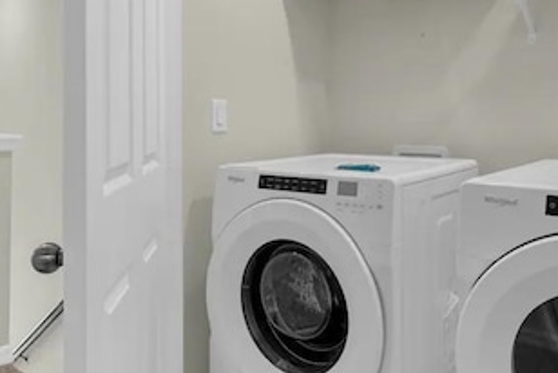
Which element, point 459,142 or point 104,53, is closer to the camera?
point 104,53

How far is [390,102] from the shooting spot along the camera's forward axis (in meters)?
2.26

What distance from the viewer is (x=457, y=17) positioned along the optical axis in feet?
6.66

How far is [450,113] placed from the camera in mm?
2098

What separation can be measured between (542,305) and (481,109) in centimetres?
104

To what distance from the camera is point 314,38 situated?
7.63 ft

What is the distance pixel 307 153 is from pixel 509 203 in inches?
49.3

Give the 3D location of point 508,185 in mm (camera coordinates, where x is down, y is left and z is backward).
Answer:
(-5, -487, -1172)

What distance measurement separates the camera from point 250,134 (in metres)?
2.07

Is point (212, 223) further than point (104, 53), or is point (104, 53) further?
point (212, 223)

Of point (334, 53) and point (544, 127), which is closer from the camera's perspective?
point (544, 127)

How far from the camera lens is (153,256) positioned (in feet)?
4.99

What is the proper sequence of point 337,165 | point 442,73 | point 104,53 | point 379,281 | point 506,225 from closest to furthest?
1. point 104,53
2. point 506,225
3. point 379,281
4. point 337,165
5. point 442,73

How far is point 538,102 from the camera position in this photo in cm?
188

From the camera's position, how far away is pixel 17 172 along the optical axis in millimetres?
4579

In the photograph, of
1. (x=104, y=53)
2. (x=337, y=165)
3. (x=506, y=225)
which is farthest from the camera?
(x=337, y=165)

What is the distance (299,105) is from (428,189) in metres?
0.86

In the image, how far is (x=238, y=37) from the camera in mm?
1971

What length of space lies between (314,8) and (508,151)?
0.98 meters

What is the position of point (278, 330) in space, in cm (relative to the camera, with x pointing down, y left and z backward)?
(42, 0, -173)

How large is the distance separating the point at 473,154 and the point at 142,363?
135 cm

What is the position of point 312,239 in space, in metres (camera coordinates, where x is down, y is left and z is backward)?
(0.13, -0.09, -1.52)

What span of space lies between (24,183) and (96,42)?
403cm
